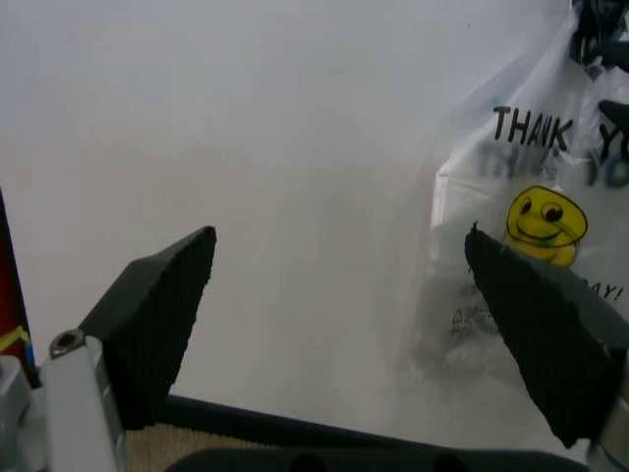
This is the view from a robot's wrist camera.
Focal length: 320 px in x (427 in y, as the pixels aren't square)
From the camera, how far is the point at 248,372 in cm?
54.8 centimetres

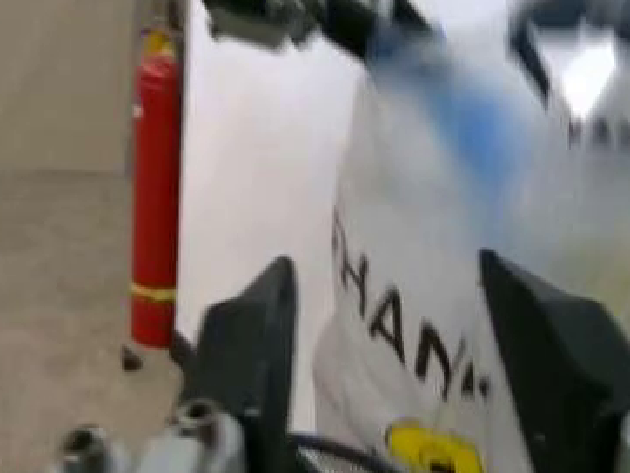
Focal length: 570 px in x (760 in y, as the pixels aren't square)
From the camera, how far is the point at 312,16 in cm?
23.7 centimetres

